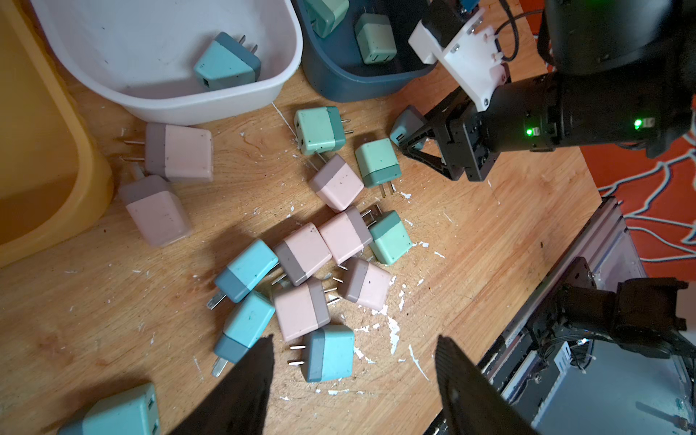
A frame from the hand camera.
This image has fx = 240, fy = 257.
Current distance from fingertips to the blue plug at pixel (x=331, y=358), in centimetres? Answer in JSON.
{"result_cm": 15}

